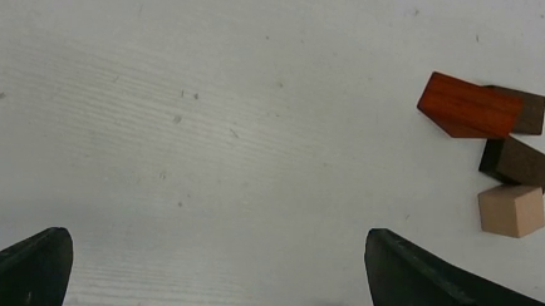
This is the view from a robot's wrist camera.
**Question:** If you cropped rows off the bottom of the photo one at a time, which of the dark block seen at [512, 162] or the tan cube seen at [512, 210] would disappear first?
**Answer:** The tan cube.

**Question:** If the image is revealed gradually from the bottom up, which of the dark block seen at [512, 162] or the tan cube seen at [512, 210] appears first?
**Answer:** The tan cube.

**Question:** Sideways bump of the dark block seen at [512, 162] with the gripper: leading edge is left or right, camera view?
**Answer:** Right.

